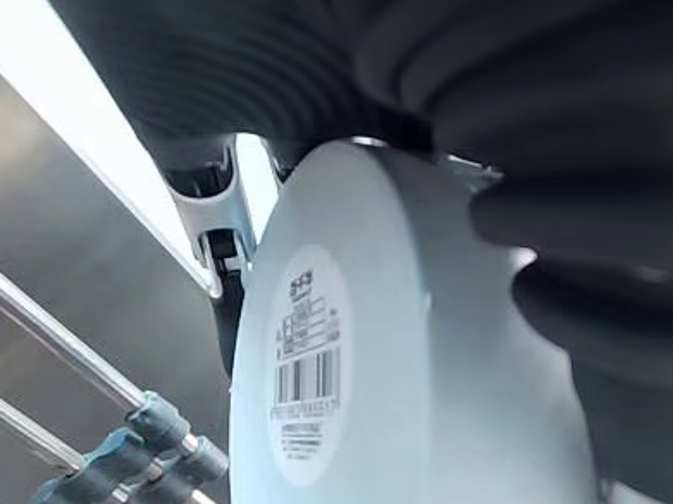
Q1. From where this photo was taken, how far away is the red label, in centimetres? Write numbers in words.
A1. Not in the image

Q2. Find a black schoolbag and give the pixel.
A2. No black schoolbag in this image

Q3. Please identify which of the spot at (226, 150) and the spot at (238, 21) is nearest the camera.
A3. The spot at (238, 21)

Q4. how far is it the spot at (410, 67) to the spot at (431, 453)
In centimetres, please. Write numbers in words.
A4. Five centimetres

